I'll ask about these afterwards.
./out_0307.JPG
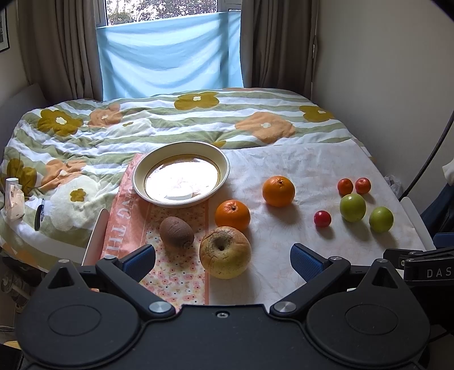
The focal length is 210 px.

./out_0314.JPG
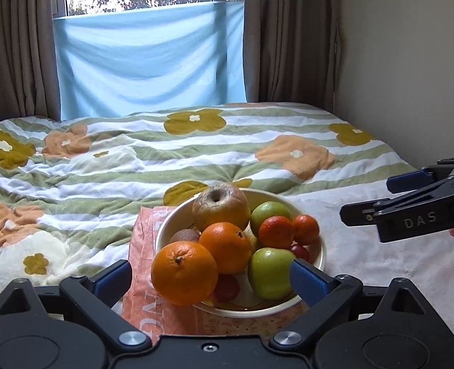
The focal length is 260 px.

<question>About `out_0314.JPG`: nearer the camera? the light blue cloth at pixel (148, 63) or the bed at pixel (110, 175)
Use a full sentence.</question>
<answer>Out of the light blue cloth at pixel (148, 63) and the bed at pixel (110, 175), closest to the camera is the bed.</answer>
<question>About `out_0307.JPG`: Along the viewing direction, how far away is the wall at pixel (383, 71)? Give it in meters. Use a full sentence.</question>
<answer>The camera is separated from the wall at pixel (383, 71) by 0.686 m.</answer>
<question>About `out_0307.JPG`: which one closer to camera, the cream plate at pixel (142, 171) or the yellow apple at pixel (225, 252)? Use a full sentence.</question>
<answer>Comparing how far the cream plate at pixel (142, 171) and the yellow apple at pixel (225, 252) are from the camera, the nearer is the yellow apple.</answer>
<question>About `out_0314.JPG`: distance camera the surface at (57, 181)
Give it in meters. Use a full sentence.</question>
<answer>The surface at (57, 181) has a depth from the camera of 0.787 m.</answer>
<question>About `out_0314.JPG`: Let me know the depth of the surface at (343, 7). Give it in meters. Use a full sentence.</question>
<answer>From where the picture was taken, the surface at (343, 7) is about 1.152 m away.</answer>
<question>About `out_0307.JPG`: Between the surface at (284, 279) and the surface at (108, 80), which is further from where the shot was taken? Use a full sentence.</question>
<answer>Of the surface at (108, 80) and the surface at (284, 279), the one farther from the camera is the surface at (108, 80).</answer>
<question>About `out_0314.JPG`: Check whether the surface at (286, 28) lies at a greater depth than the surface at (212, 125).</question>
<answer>yes</answer>
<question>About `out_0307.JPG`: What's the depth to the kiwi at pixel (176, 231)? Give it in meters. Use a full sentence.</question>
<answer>The estimated depth of the kiwi at pixel (176, 231) from the camera is 0.312 m.</answer>
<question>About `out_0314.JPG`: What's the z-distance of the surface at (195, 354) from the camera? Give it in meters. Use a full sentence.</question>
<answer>Relative to the camera, the surface at (195, 354) sits at a depth of 0.055 m.</answer>
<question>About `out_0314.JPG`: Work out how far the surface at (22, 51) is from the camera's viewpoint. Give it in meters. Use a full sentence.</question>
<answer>As far as I can tell, the surface at (22, 51) is 0.917 m from the camera.</answer>
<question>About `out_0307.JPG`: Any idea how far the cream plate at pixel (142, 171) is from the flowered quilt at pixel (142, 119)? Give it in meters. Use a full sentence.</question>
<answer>The estimated distance from the flowered quilt at pixel (142, 119) to the cream plate at pixel (142, 171) is 0.724 m.</answer>
